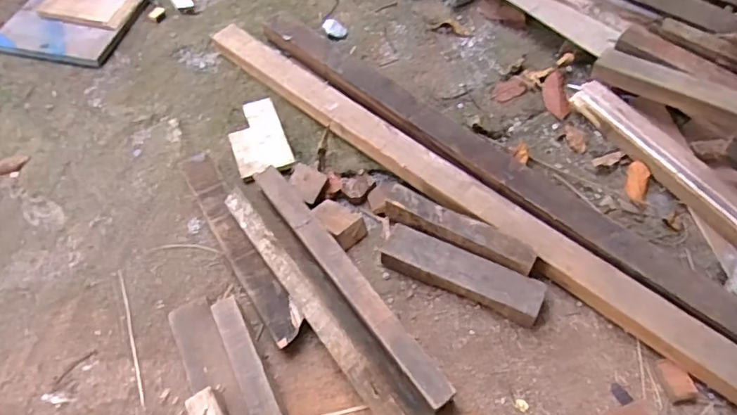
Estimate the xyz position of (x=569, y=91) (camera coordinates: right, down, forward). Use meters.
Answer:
(0.403, -0.233, 1.063)

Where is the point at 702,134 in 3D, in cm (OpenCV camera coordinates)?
(59.1, -12.9, 94.3)

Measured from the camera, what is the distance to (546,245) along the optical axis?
2.709 ft

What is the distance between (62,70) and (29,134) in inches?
6.73

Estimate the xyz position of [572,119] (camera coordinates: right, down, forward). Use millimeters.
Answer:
(392, -168, 1021)

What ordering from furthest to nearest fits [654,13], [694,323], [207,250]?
[654,13]
[207,250]
[694,323]

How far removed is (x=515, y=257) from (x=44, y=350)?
2.360 feet

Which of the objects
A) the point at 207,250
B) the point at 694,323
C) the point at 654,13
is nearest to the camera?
the point at 694,323

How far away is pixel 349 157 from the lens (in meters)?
1.008

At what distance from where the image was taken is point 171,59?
1.146 meters

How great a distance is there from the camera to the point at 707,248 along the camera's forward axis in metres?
0.885

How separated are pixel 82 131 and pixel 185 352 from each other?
20.93 inches

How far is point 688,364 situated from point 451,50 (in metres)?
0.735

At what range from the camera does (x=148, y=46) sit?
1.158 meters

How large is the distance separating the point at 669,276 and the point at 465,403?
1.171 feet

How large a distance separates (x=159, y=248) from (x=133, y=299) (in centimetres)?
9.4

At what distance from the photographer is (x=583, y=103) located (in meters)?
0.995

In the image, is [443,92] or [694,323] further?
[443,92]

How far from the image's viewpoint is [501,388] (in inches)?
29.87

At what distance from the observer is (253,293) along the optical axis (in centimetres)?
80.5

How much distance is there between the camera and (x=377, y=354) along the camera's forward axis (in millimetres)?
744

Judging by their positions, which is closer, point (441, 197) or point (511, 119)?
point (441, 197)

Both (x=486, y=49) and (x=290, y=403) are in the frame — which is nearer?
(x=290, y=403)
